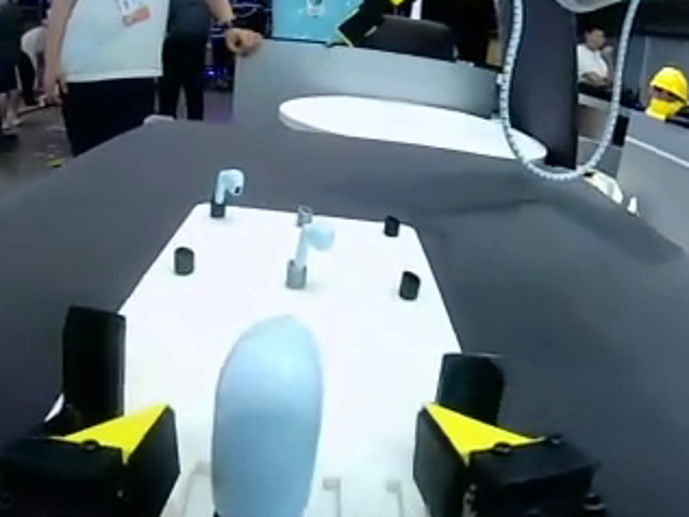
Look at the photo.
> Can you tell how far the surface at (681, 240) is from the camera? A rough figure will do. Don't use digits.
one hundred sixty-two centimetres
> In three-dimensional space, how far apart are the surface at (572, 46) and the surface at (257, 385)? A rough figure will do. Don't use digits.
one hundred six centimetres
> how much behind the surface at (240, 407) is the surface at (124, 72)
A rough figure will do. Don't use digits.
one hundred six centimetres
> need distance the surface at (155, 27) to the surface at (681, 240)
A rough figure will do. Don't use digits.
two hundred nineteen centimetres
> I'd like the distance from the camera to the surface at (127, 51). A rough figure will do. Don't use digits.
one hundred thirteen centimetres
> When you look at this photo, can you tell me which of the two, the surface at (155, 27) or the surface at (572, 46), is positioned farther away from the camera that took it?
the surface at (155, 27)
> How much is the distance from the surface at (240, 407) to the surface at (127, 51)? A rough figure will do. Don't use digits.
one hundred thirty-six centimetres
> distance from camera to the surface at (257, 385)? A rough figure will do. Don't use digits.
nine centimetres
